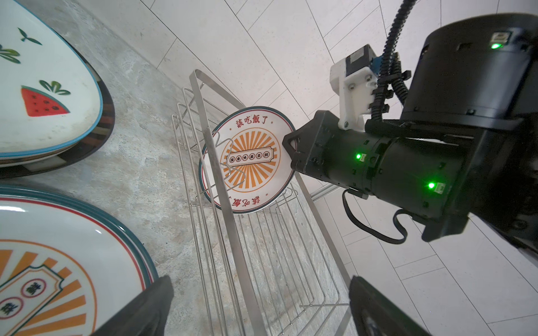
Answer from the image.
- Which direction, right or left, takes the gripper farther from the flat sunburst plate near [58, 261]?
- Right
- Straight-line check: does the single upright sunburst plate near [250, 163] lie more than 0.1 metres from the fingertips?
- Yes
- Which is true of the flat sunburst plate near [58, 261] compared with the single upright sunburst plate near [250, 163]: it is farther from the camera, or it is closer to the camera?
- Closer
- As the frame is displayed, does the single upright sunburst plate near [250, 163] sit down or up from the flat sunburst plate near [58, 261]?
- Up
